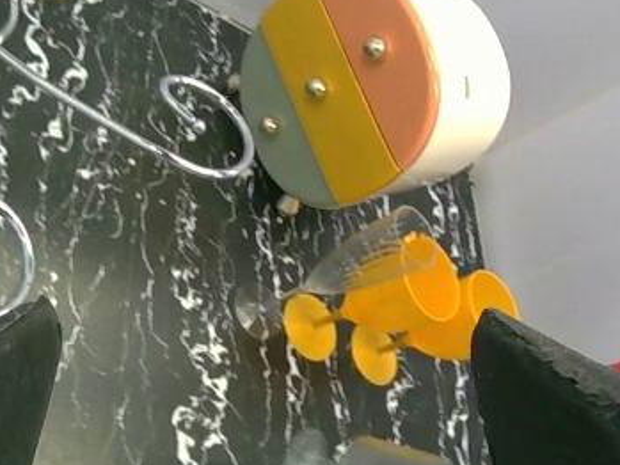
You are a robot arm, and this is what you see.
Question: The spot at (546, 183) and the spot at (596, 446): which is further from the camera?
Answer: The spot at (546, 183) is the farther one.

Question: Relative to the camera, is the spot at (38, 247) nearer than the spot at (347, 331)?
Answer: Yes

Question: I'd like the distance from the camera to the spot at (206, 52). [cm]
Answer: Roughly 80.8 cm.

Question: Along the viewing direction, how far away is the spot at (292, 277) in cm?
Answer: Roughly 76.1 cm from the viewpoint.

